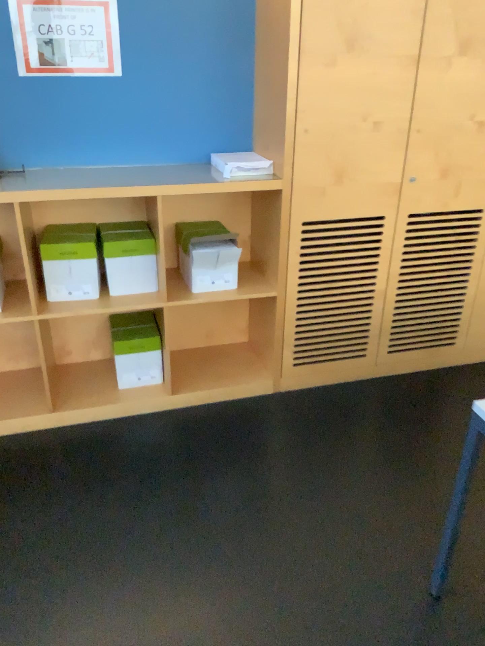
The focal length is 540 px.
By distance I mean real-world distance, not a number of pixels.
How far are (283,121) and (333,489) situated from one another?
1501 millimetres

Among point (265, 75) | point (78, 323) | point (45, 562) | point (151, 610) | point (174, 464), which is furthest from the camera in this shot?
point (78, 323)

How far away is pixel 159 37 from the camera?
7.70 ft

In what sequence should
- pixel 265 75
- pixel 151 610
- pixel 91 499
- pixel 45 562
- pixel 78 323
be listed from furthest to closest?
pixel 78 323 → pixel 265 75 → pixel 91 499 → pixel 45 562 → pixel 151 610

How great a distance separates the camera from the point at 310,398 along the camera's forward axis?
2.71m

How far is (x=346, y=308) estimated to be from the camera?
2.69 m

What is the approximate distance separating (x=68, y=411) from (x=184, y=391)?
55cm

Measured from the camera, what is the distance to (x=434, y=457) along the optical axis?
7.61ft

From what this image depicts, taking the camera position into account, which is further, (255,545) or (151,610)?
(255,545)

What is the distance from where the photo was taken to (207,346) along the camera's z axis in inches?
119

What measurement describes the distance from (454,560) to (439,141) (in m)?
1.74

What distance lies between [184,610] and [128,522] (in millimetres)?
417

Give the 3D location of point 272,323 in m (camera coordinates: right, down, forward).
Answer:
(0.16, 0.04, 2.69)

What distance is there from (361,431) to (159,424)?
0.93m

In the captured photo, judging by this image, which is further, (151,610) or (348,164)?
(348,164)

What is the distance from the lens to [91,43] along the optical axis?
228 cm

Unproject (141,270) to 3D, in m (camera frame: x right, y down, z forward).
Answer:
(-0.45, -0.21, 2.44)

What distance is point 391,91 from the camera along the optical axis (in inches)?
89.7

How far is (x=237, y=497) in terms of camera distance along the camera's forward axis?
6.86 feet

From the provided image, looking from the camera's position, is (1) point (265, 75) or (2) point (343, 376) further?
(2) point (343, 376)

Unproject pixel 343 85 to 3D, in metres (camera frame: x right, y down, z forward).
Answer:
(0.42, -0.94, 2.22)

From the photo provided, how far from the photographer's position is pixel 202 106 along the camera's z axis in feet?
8.25

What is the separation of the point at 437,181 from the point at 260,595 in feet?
6.29
